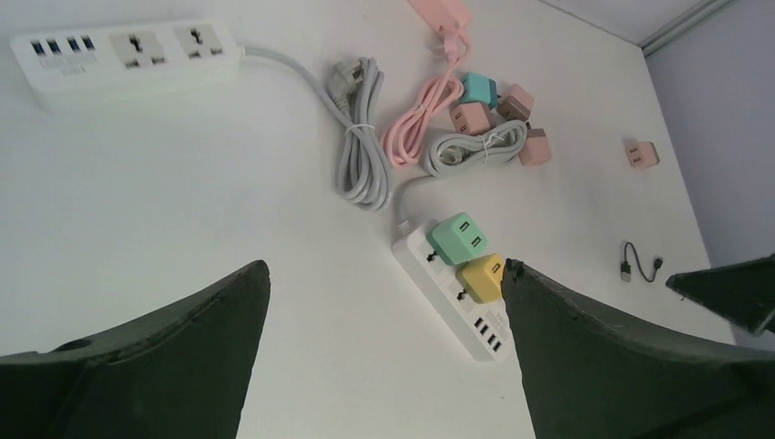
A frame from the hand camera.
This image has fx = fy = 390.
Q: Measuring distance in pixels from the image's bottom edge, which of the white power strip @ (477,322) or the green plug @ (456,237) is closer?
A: the white power strip
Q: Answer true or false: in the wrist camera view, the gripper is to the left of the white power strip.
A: true
